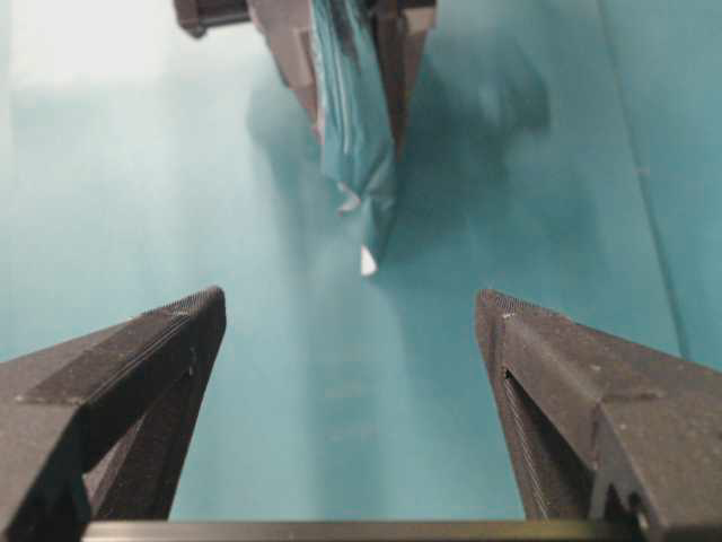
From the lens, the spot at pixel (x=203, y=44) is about 41.0 centimetres away.
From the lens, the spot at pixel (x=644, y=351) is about 10.8 centimetres away.
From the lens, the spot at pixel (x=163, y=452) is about 12.4 centimetres away.
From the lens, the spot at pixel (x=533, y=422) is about 12.7 centimetres away.
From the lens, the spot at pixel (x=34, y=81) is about 40.8 centimetres away.
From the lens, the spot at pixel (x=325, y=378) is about 36.7 centimetres away.
